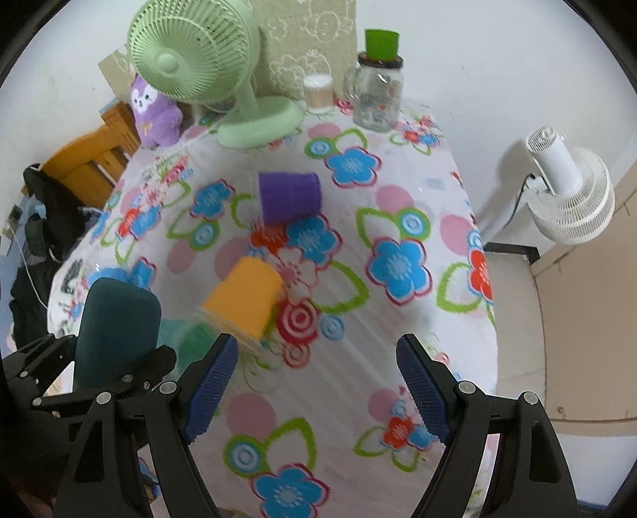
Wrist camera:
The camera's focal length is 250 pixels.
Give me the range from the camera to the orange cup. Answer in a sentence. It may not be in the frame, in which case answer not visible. From the look of it, the orange cup is 21.9 cm from the camera.
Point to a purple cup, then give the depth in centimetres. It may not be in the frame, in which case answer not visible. [290, 195], 26.5 cm
